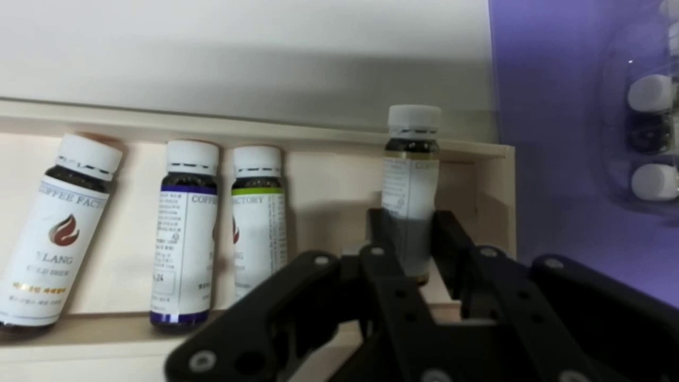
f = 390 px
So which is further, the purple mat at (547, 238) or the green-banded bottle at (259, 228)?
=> Measured from the camera, the farther of the purple mat and the green-banded bottle at (259, 228) is the purple mat.
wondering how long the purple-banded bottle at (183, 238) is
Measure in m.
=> The length of the purple-banded bottle at (183, 238) is about 0.080 m.
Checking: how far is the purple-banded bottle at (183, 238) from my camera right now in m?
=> Measured from the camera, the purple-banded bottle at (183, 238) is 0.165 m away.
